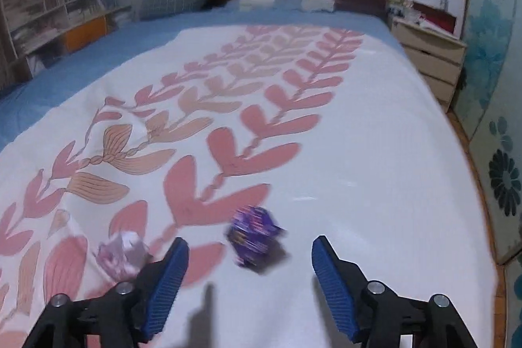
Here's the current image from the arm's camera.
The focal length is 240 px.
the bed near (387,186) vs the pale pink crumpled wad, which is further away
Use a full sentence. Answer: Comparing the bed with the pale pink crumpled wad, the object at greater depth is the bed.
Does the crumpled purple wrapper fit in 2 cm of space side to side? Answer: No.
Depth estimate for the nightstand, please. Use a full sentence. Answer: Relative to the camera, the nightstand sits at a depth of 98.6 cm.
